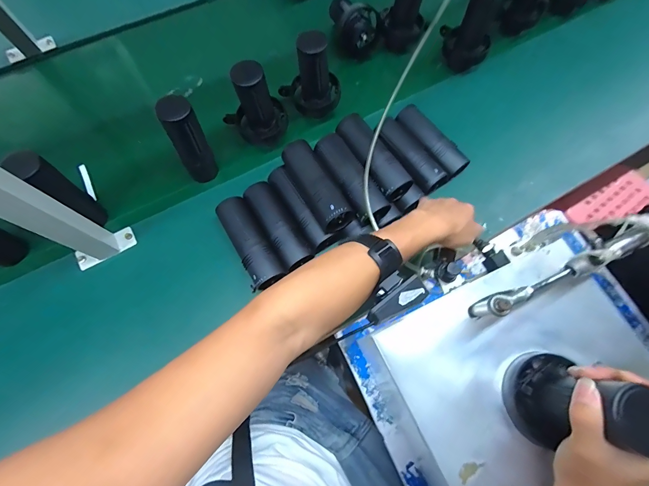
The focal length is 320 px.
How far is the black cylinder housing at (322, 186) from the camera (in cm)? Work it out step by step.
Opposite edges: (288, 144), (343, 228)
Physical size ≈ 16.7 cm
Apparent size = √((343 − 288)² + (228 − 144)²) = 100 px
Depth = focal length × physical size / apparent size = 320 × 16.7 / 100 = 53.4 cm
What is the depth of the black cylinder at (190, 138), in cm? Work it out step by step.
Opposite edges: (165, 95), (209, 181)
Physical size ≈ 16.8 cm
Apparent size = √((209 − 165)² + (181 − 95)²) = 97 px
Depth = focal length × physical size / apparent size = 320 × 16.8 / 97 = 55.4 cm
